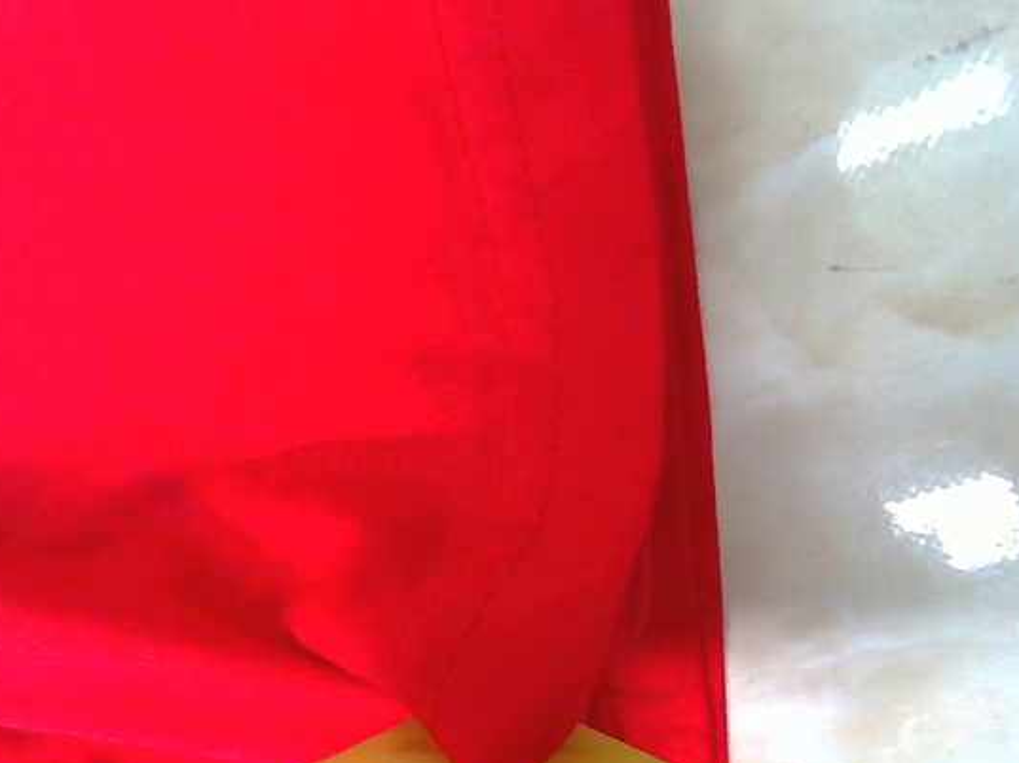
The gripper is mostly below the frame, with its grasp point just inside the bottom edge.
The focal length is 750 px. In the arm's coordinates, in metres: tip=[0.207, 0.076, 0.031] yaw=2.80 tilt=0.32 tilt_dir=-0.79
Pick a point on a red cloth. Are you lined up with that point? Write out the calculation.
Red cloth: at (291, 350)
Going straight down, the gripper lands at: (530, 657)
Gap right in the image: about -0.035 m
Gap up in the image: about 0.046 m
Image right, in the arm's axes = (cos(yaw), sin(yaw)) = (cos(2.80), sin(2.80)) = (-0.942, 0.335)
Image up, in the arm's axes = (-sin(yaw), cos(yaw)) = (-0.335, -0.942)
Move = gap right * image right + gap up * image up = -0.035 * (-0.942, 0.335) + 0.046 * (-0.335, -0.942) = (0.018, -0.055) m
New position = tip + move = (0.207, 0.076) + (0.018, -0.055) = (0.225, 0.021) m
Length of the move = sqrt(0.018^2 + (-0.055)^2) = 0.058 m
Lined up (within 0.02 m)? 0.058 >= 0.02, so no
